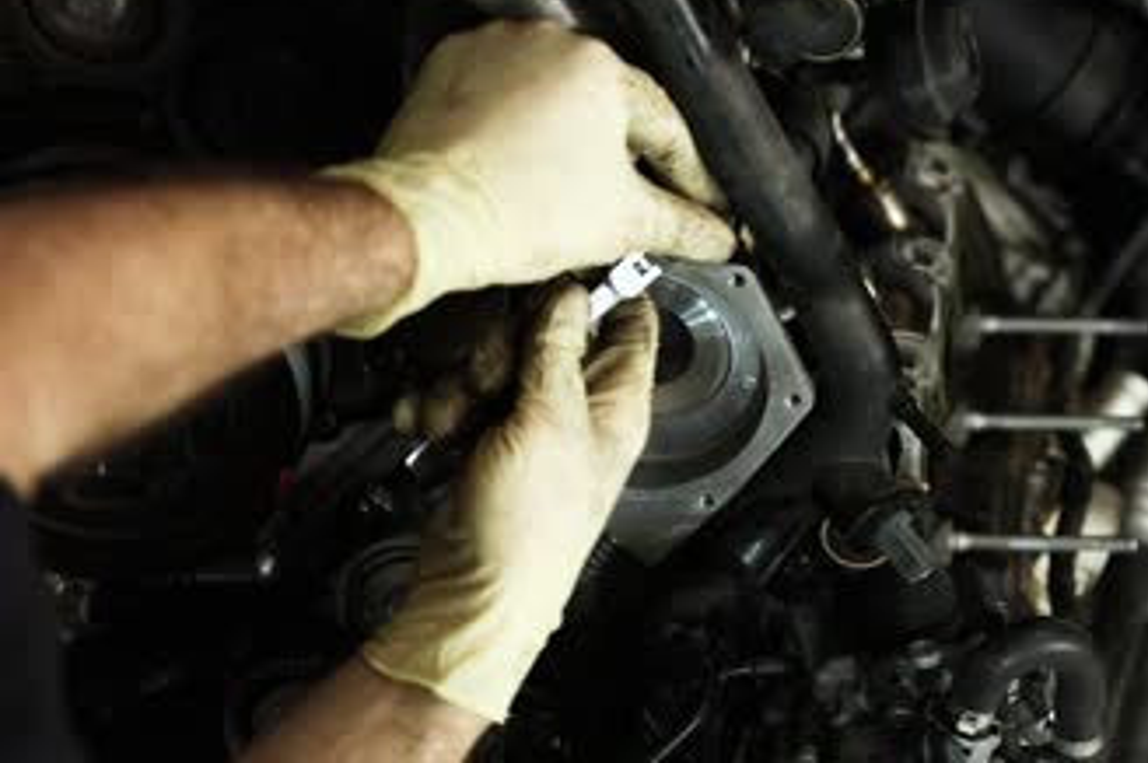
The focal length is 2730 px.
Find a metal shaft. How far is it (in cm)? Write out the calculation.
Pixel: (1037, 544)
Endpoints: (950, 544), (1135, 544)
Span in pixels = 1135 - 950 = 185 px
Real span ~ 8.6 cm
Depth = focal length * real span / span in pixels = 2730 * 8.6 / 185 = 126.9 cm
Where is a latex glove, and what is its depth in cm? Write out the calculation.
Pixel: (526, 512)
Endpoints: (435, 691), (631, 302)
Span in pixels = sqrt((631 - 435)**2 + (691 - 302)**2) = 436 px
Real span ~ 17.9 cm
Depth = focal length * real span / span in pixels = 2730 * 17.9 / 436 = 112.1 cm
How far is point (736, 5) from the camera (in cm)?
115.8
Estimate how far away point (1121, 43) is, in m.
1.46
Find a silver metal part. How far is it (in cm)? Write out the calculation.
Pixel: (708, 404)
Endpoints: (659, 558), (750, 271)
Span in pixels = sqrt((750 - 659)**2 + (558 - 271)**2) = 301 px
Real span ~ 13.6 cm
Depth = focal length * real span / span in pixels = 2730 * 13.6 / 301 = 123.3 cm
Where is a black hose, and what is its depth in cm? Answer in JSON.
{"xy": [761, 197], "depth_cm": 116.5}
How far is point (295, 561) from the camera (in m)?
1.27
